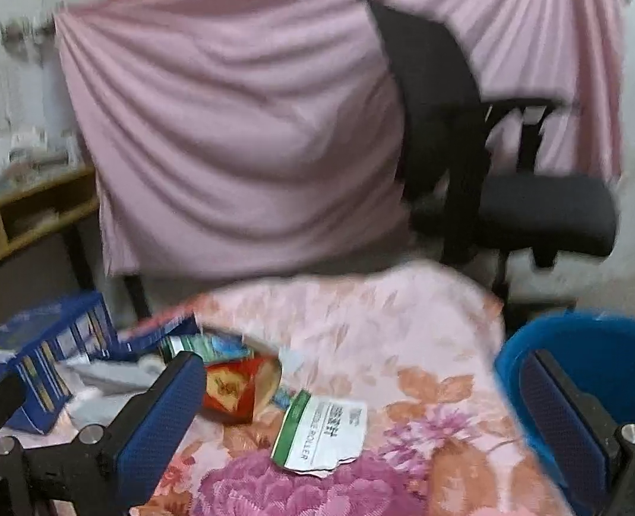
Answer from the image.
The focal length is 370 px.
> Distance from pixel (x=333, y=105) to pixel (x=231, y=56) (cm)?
around 35.2 cm
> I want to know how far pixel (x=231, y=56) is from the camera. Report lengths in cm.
around 96.5 cm
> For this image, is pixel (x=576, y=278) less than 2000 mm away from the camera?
yes
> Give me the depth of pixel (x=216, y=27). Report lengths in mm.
around 941 mm
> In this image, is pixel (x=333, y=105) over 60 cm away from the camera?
yes
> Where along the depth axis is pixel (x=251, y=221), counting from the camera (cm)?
around 113.9 cm
